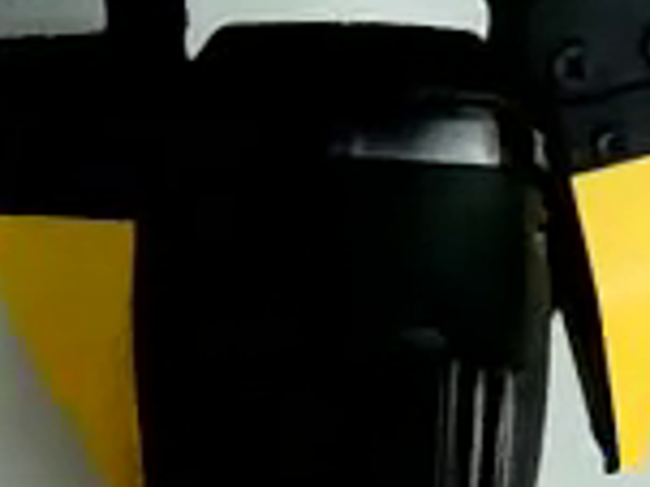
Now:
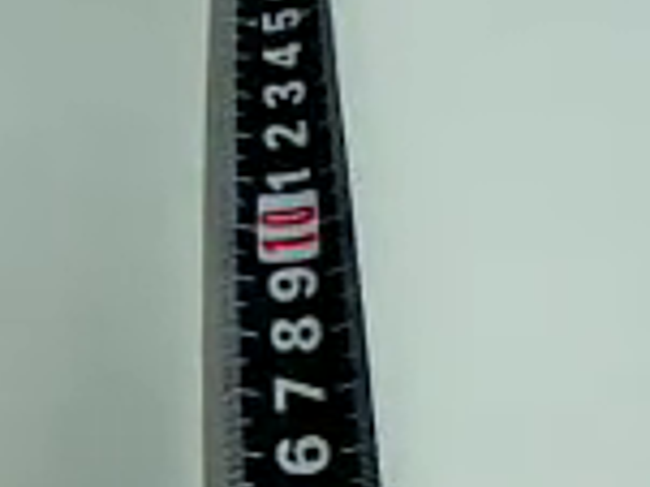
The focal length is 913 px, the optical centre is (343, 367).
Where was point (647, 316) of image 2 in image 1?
out of view
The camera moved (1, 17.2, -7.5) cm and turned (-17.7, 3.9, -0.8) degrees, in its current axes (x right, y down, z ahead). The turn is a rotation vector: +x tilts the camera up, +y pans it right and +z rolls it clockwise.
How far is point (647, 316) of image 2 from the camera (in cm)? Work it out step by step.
Same point in image 1: out of view, so can't triangulate
Depth by eye ≈ 16.5 cm
